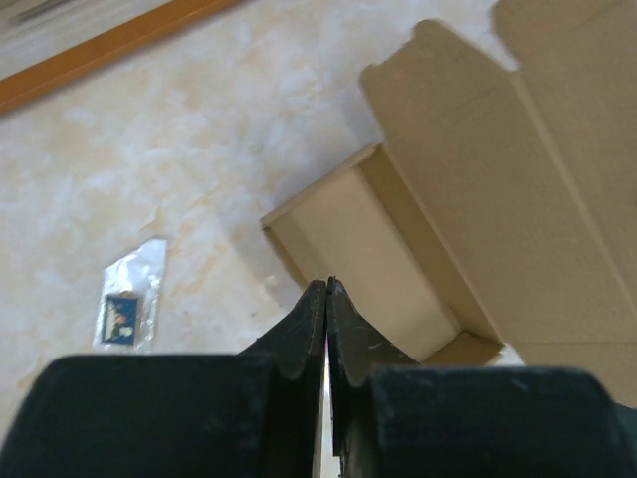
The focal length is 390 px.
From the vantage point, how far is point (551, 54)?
166 millimetres

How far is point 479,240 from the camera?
25.1 cm

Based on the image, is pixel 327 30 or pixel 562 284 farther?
pixel 327 30

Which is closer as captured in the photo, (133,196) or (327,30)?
(133,196)

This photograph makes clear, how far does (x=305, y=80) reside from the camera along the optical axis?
33.8 centimetres

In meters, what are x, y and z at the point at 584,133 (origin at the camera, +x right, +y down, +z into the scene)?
(0.119, -0.048, 0.175)

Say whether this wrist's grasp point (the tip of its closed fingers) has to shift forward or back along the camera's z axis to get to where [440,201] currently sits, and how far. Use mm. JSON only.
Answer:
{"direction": "forward", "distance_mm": 107}

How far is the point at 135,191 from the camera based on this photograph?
1.050ft

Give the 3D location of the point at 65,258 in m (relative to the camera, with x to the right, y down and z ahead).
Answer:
(-0.209, 0.015, 0.312)

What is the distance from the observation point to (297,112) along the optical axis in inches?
13.22

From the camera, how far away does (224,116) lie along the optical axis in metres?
0.330

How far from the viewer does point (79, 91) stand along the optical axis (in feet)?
1.055

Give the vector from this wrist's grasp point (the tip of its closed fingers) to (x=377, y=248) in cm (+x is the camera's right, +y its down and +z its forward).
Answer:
(4.5, -1.2, 18.4)

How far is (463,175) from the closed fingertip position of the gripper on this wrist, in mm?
129

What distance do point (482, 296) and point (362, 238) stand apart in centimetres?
10.5

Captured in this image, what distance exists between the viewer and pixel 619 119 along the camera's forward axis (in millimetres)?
163

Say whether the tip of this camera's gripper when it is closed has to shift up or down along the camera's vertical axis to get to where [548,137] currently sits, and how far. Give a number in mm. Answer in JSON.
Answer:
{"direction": "up", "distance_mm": 68}

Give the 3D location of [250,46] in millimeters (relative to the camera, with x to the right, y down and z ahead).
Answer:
(-64, -168, 336)

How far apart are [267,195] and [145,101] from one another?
13.0 cm

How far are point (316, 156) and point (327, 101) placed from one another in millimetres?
51

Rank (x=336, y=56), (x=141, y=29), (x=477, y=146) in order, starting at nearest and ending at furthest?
(x=477, y=146)
(x=141, y=29)
(x=336, y=56)

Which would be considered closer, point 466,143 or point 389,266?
point 466,143

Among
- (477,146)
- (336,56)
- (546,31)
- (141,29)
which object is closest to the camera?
(546,31)

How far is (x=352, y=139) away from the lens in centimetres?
33.8

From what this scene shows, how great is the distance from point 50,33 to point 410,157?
0.311m

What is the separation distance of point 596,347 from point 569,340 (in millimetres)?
15

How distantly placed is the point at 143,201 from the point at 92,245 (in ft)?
0.178
